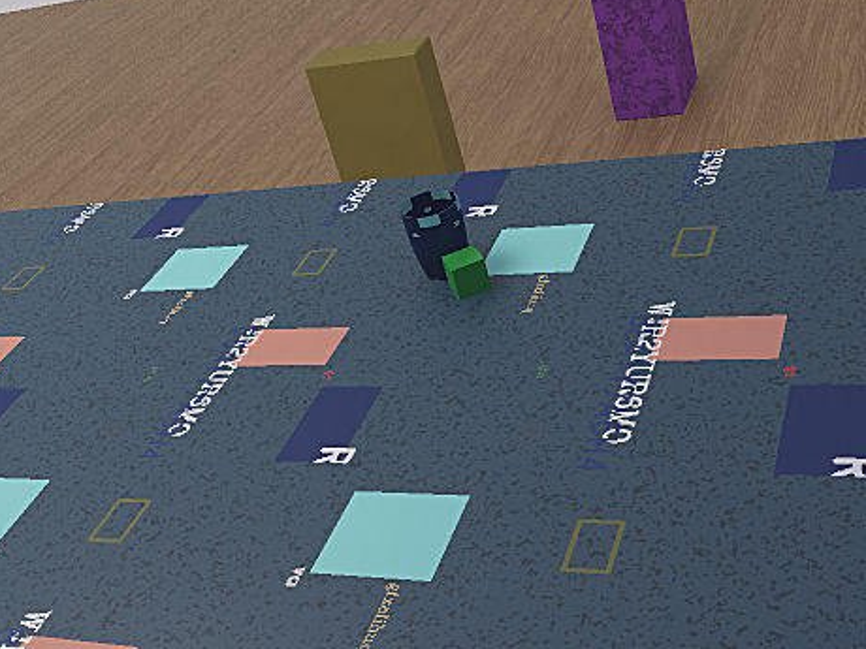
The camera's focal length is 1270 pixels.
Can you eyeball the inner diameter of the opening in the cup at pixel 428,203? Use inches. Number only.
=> 1.9
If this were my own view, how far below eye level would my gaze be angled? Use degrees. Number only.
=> 30
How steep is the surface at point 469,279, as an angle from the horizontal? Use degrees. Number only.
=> 90
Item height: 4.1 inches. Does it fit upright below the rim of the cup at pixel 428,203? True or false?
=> false
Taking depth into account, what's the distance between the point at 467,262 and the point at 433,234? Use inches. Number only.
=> 1.6
